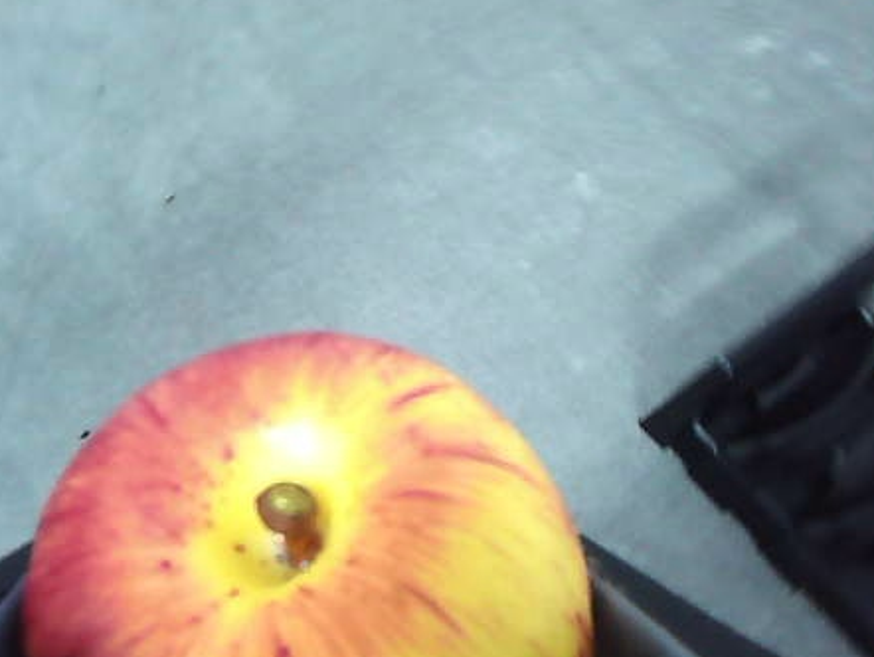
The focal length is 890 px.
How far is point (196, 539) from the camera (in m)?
0.095
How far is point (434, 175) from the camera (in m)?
0.438
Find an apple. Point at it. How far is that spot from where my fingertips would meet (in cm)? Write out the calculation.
Where the fingertips would meet: pixel (317, 555), depth ≈ 13.4 cm
Apple: pixel (309, 592), depth ≈ 8.9 cm
Ahead = object depth - fingertip depth = 8.9 - 13.4 = -4.5 cm
Right of the fingertips ≈ -0.1 cm
Down from the fingertips ≈ -0.5 cm
Distance = √(ahead² + right² + down²) = √((-4.5)² + (-0.1)² + (-0.5)²) = 4.5 cm
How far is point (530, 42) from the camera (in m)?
0.464
